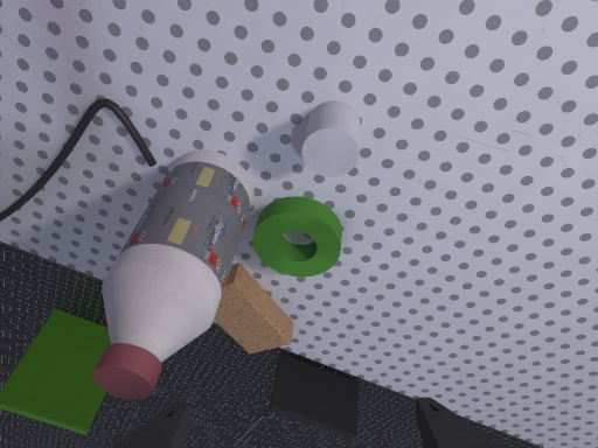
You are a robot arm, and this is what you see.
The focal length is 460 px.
As for the box seen at column 251, row 314 and point column 65, row 279, the farther away is point column 65, row 279.
Weighing point column 229, row 420 against the cylinder seen at column 332, row 139 for camera distance, the nearer is the cylinder seen at column 332, row 139.
The camera is separated from the bottle seen at column 172, row 270 by 240 millimetres.
Looking through the camera, point column 233, row 85 is about 288 millimetres away.
Between point column 329, row 408 and point column 452, row 44, the more distant from the lens is point column 329, row 408.
Comparing point column 597, row 104 and point column 88, row 404, the smaller distance from the camera belongs to point column 597, row 104.
